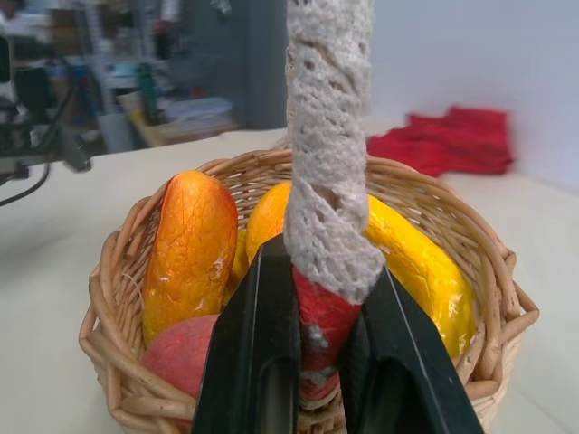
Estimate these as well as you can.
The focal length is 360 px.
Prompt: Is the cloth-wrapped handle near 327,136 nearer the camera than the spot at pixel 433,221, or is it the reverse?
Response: The cloth-wrapped handle near 327,136.

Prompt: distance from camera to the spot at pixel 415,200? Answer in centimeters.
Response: Roughly 24.0 centimeters.

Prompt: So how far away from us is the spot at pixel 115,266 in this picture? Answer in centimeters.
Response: Roughly 19.1 centimeters.

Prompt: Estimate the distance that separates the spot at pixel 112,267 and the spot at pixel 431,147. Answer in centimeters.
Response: Roughly 54.6 centimeters.

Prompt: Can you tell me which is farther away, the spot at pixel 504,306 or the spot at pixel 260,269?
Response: The spot at pixel 504,306.

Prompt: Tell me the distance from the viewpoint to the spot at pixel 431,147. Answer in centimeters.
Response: Roughly 59.4 centimeters.

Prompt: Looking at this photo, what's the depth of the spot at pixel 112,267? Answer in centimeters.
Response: Roughly 18.9 centimeters.

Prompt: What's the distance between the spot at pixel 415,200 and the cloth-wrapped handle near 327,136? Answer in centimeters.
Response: Roughly 19.7 centimeters.

